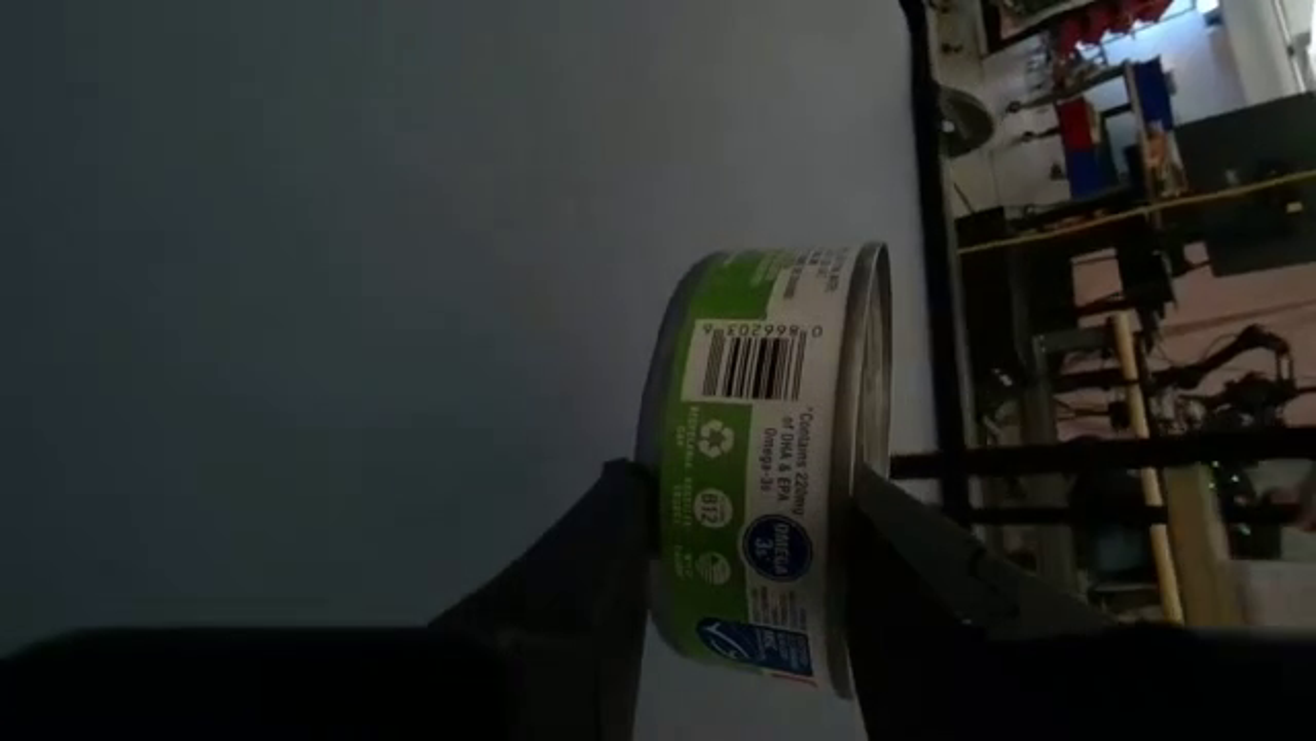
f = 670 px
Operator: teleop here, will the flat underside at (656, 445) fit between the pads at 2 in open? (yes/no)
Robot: yes
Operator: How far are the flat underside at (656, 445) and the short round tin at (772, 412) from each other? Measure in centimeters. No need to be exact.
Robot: Somewhere around 2 cm.
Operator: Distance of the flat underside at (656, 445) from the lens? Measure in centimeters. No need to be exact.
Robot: Roughly 10 cm.
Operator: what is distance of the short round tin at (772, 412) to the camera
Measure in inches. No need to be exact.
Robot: Around 4 in.
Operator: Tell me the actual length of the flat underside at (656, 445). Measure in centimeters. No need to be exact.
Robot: It comes to about 7 cm.
